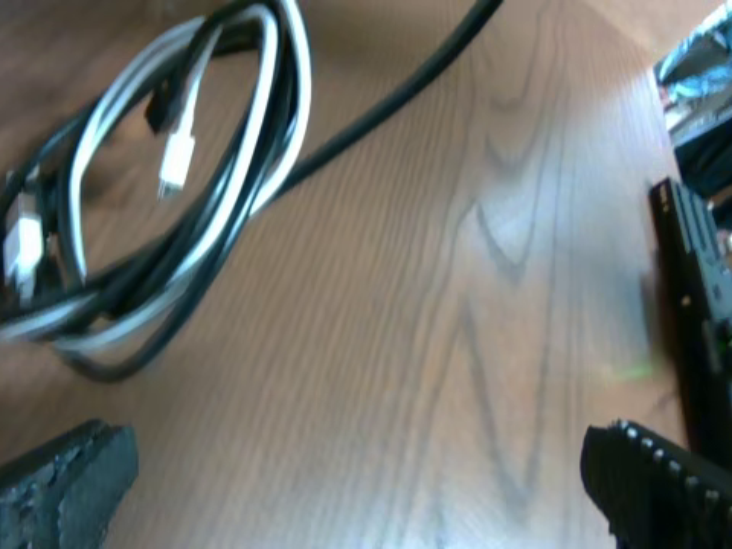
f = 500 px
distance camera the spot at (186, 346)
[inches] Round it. about 8 inches
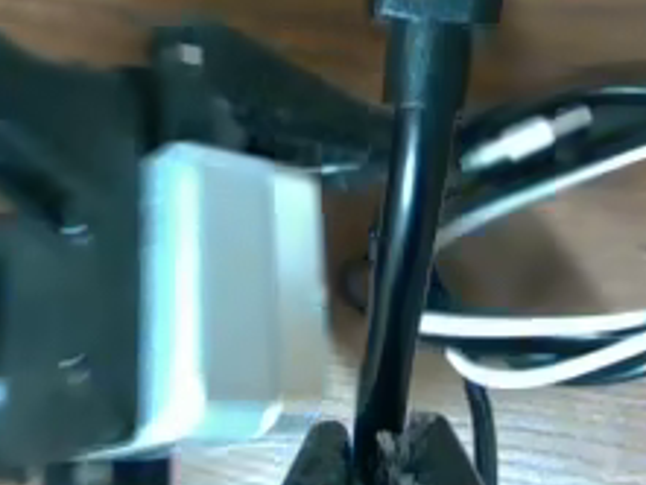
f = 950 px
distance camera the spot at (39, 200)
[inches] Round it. about 6 inches
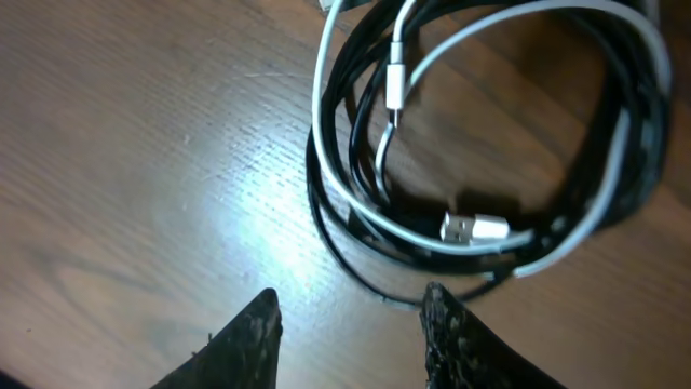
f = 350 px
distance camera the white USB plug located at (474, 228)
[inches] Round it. about 6 inches
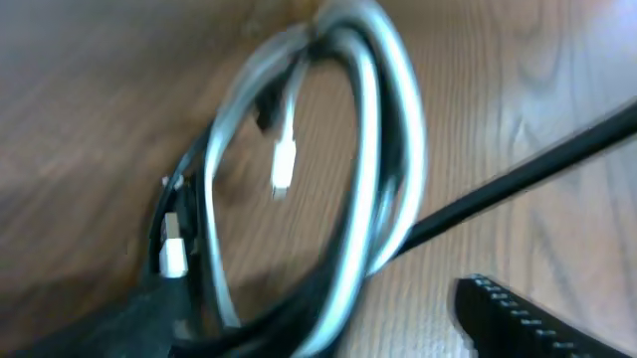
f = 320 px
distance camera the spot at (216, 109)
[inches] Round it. about 8 inches
